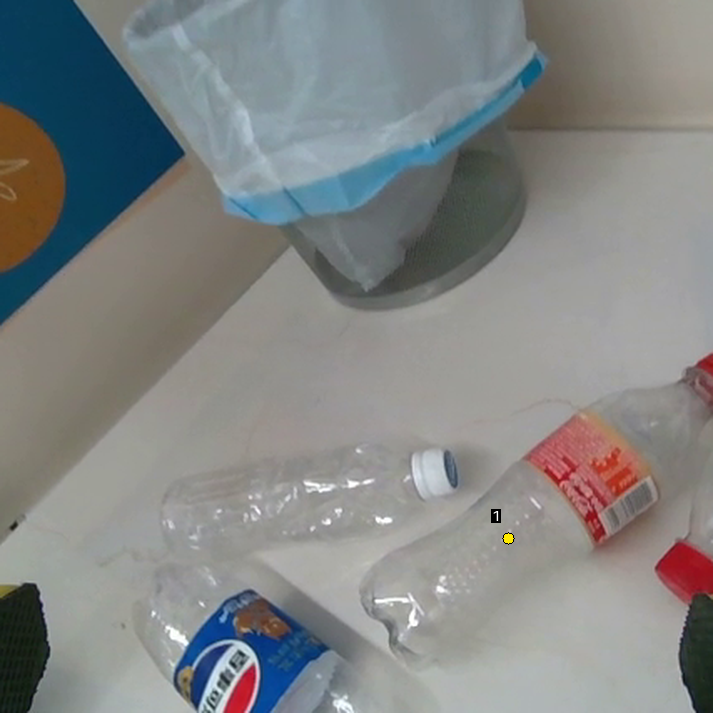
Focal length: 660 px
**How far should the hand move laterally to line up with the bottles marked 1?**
0.076m to the right

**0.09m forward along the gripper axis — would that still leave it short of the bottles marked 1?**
Yep

